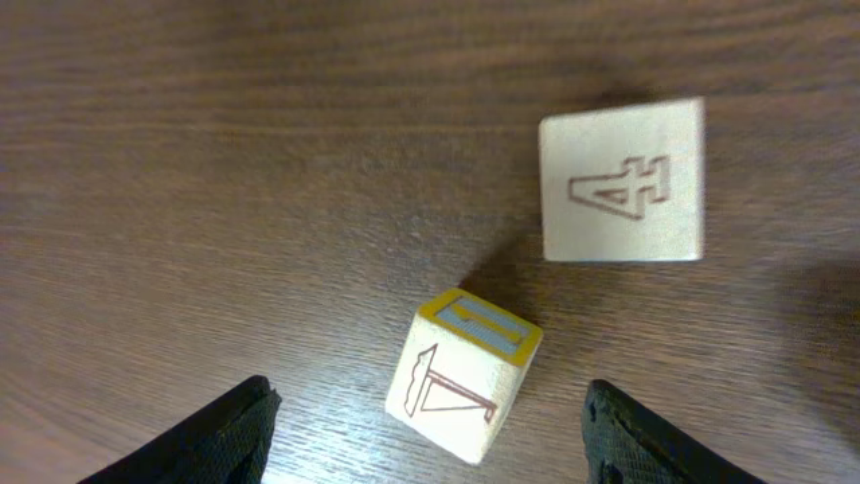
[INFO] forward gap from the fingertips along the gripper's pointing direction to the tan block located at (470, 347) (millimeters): 13
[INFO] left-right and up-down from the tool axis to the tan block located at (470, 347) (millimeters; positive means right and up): 11, 4
